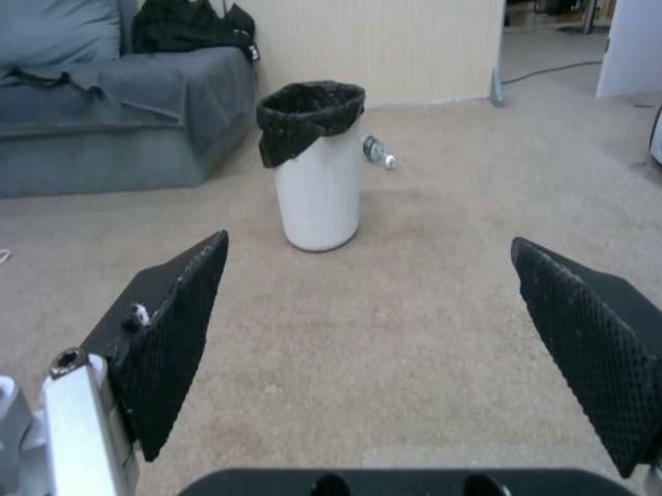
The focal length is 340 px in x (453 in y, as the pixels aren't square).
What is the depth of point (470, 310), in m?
0.64
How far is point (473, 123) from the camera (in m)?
1.43
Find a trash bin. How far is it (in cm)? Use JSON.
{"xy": [307, 121], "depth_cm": 69.1}
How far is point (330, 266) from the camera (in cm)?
78.3
